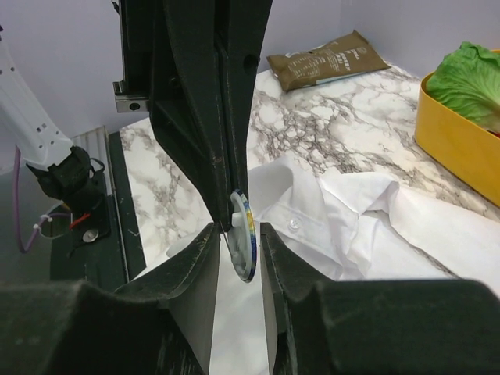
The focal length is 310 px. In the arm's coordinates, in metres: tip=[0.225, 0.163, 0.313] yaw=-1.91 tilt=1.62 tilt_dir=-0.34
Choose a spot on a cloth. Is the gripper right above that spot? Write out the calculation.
Cloth: pixel (356, 226)
Where the gripper would land: (239, 229)
Offset right in the image ≈ 0.107 m
Offset up in the image ≈ 0.144 m
Image right, in the arm's axes = (cos(yaw), sin(yaw)) = (cos(-1.91), sin(-1.91)) = (-0.333, -0.943)
Image up, in the arm's axes = (-sin(yaw), cos(yaw)) = (0.943, -0.333)
Move = offset right * image right + offset up * image up = 0.107 * (-0.333, -0.943) + 0.144 * (0.943, -0.333) = (0.100, -0.149) m
New position = tip + move = (0.225, 0.163) + (0.100, -0.149) = (0.325, 0.014) m
Distance to move = sqrt(0.100^2 + (-0.149)^2) = 0.179 m
Lined up (within 0.02 m)? 0.179 >= 0.02, so no
